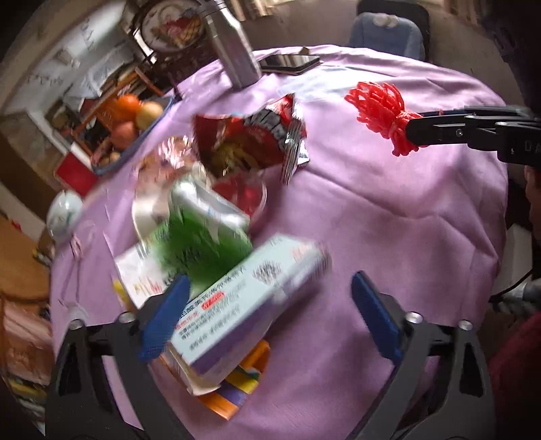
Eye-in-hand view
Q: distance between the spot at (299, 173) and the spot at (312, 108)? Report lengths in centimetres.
Around 11.6 centimetres.
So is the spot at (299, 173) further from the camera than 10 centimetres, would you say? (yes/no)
yes
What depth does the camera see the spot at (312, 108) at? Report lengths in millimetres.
Estimated at 240 millimetres.
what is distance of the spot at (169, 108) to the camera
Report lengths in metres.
The depth is 0.442 metres.
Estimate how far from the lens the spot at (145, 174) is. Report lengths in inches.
I'd say 7.3 inches.
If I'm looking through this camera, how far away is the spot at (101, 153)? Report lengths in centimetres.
Looks like 40.2 centimetres.
